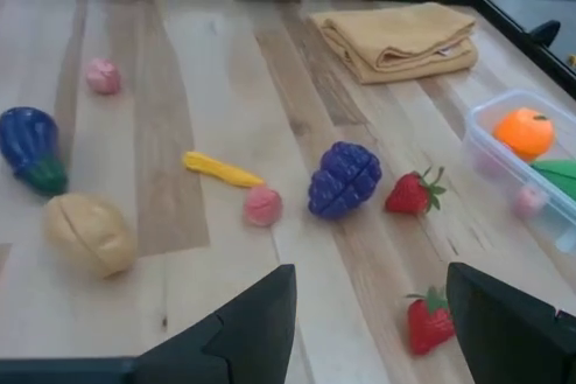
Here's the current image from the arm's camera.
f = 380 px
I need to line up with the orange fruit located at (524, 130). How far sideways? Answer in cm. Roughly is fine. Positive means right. 17
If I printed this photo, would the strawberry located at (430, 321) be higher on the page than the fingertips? no
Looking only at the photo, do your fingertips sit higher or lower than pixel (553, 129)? lower
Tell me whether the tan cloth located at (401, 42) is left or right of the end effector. right
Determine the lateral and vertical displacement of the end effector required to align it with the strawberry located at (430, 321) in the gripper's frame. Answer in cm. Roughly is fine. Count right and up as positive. 5, -9
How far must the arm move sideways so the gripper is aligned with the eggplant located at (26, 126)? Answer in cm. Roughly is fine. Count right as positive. -23
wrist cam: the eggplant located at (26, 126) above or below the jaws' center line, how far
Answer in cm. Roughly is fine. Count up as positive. 2
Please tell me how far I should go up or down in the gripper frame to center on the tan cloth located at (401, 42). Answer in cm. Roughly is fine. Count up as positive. 9
